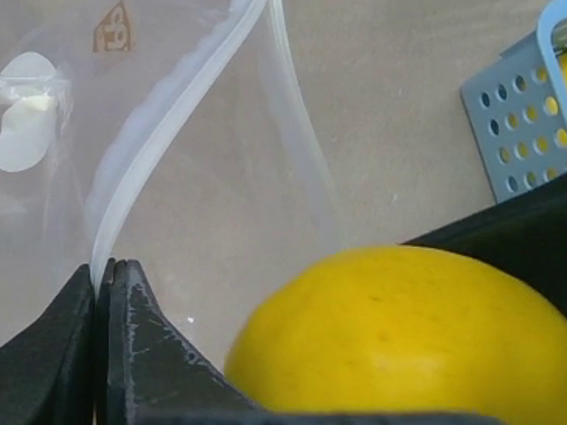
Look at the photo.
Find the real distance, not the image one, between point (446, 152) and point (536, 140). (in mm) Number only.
57

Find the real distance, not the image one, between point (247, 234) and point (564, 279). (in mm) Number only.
210

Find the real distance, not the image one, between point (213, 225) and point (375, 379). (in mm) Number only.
238

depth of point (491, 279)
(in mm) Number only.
127

